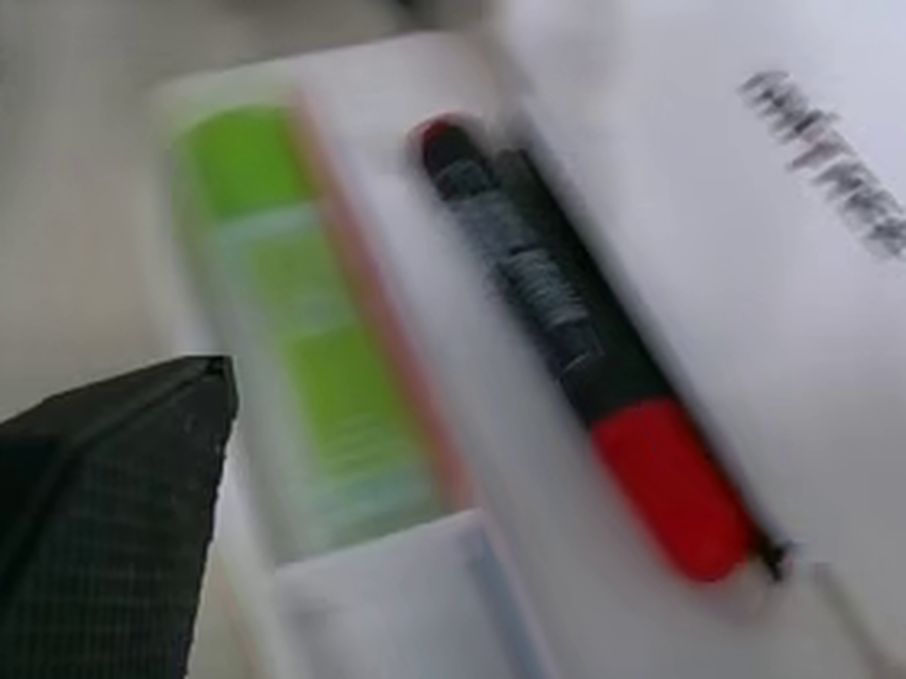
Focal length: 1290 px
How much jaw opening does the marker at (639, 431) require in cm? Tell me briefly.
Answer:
1.6 cm wide.
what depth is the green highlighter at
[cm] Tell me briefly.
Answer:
Roughly 24.3 cm from the viewpoint.
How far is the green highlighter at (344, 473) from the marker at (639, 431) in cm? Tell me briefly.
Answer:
approx 5.6 cm
